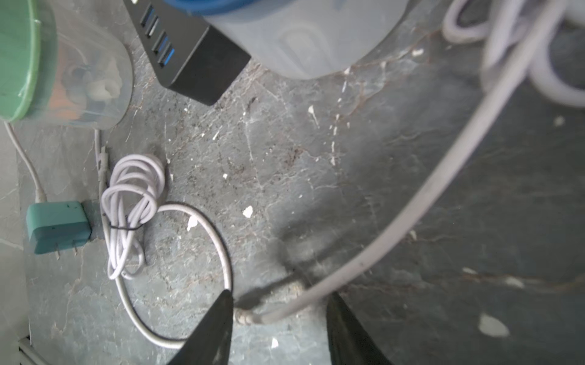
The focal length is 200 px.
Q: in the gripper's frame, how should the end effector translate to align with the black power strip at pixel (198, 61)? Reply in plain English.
4.3 centimetres to the left and 9.3 centimetres up in the gripper's frame.

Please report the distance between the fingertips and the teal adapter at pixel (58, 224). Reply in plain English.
I estimate 25.4 centimetres.

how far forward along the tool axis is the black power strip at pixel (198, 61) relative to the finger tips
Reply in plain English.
Approximately 5.3 centimetres.

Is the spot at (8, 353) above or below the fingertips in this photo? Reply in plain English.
The spot at (8, 353) appears below the fingertips in the photo.

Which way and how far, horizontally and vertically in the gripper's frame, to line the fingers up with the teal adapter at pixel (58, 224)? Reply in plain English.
In the gripper's frame, pointing the fingers straight at the teal adapter at pixel (58, 224) calls for a shift of 22.8 centimetres to the left and 4.0 centimetres down.

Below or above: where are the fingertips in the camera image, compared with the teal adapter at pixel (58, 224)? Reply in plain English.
The fingertips appear below the teal adapter at pixel (58, 224) in the camera image.

